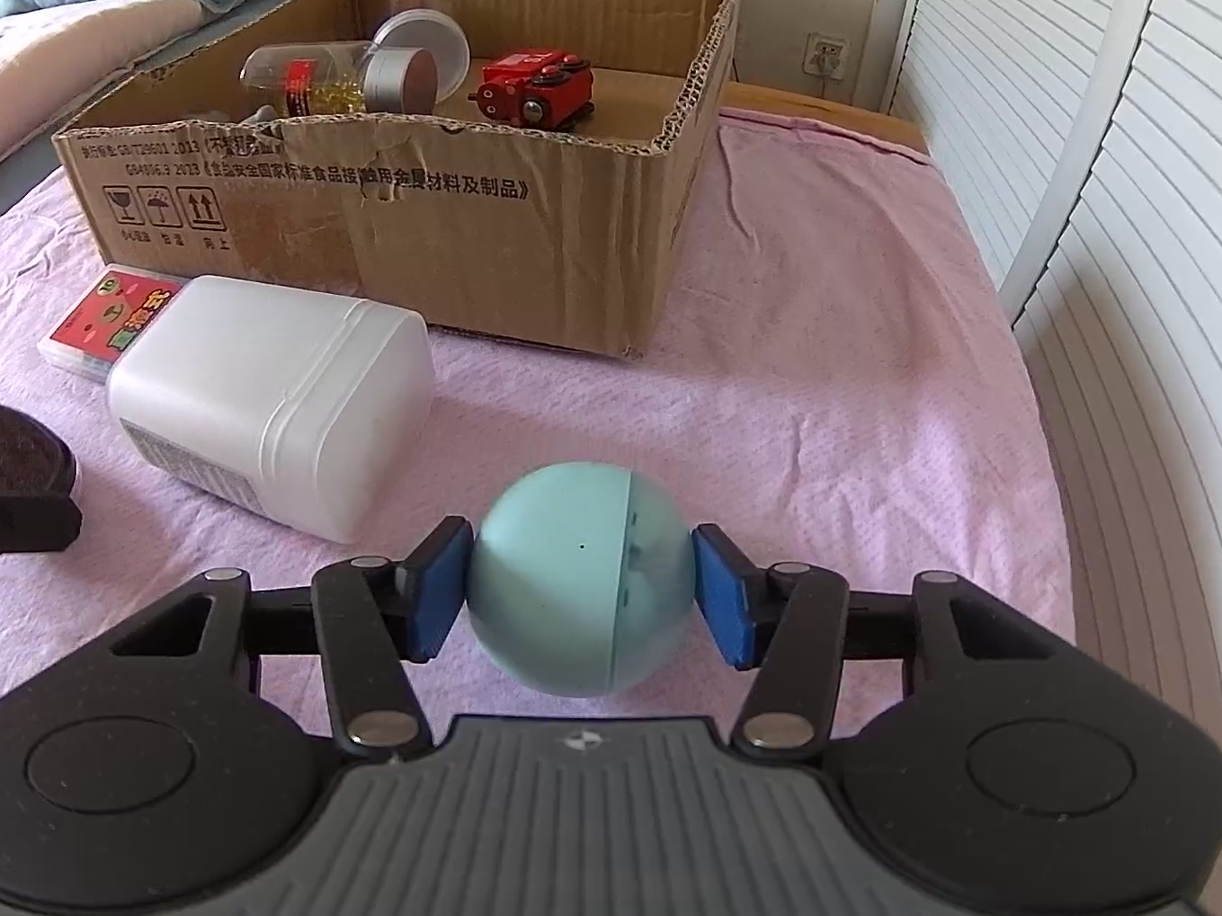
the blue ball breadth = 4.2 cm
